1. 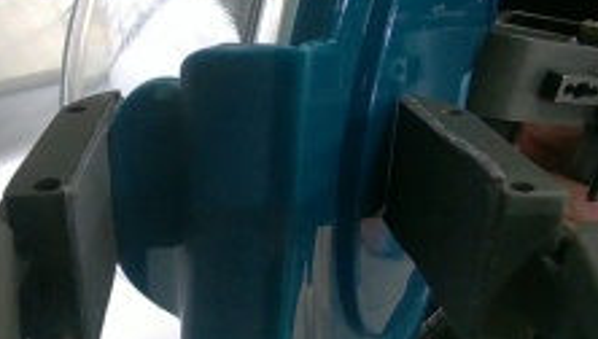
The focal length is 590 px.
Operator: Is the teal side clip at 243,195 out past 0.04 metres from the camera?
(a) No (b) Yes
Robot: b
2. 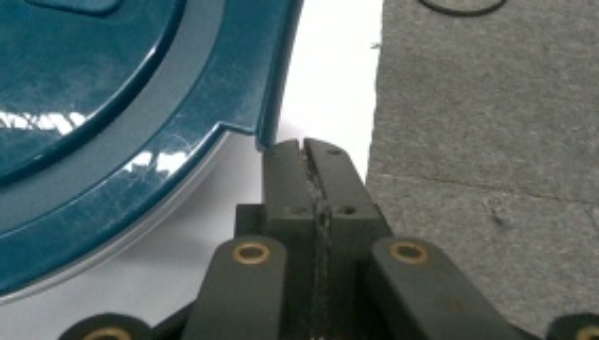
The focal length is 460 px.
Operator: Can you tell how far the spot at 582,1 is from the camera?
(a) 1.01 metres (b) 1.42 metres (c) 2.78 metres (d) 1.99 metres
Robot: a
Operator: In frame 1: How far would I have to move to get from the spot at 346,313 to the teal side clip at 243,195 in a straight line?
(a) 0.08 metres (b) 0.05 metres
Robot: b
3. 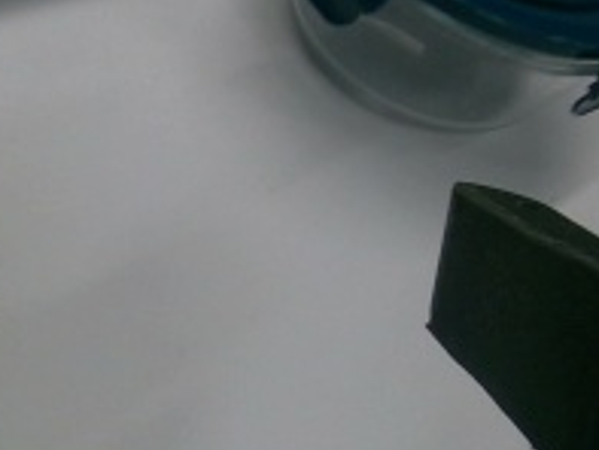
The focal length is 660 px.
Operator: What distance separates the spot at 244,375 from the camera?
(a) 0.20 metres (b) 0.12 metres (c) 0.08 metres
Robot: a
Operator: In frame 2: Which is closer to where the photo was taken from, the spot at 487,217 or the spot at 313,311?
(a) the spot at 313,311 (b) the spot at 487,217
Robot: a
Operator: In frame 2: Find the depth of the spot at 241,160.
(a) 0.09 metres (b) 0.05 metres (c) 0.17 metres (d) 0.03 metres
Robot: c
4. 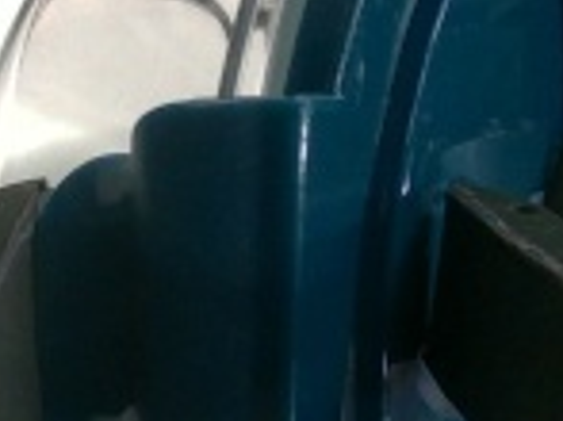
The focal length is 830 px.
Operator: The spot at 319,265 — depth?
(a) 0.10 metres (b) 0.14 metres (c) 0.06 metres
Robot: a
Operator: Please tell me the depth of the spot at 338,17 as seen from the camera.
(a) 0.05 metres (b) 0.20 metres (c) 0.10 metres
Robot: c
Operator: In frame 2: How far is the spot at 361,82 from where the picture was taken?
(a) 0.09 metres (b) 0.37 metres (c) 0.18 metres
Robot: c
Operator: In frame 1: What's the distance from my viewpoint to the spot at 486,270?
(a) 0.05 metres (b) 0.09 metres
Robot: b
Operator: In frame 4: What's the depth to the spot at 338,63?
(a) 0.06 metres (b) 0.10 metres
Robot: b
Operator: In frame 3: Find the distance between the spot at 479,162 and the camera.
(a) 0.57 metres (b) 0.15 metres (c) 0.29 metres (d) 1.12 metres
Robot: c
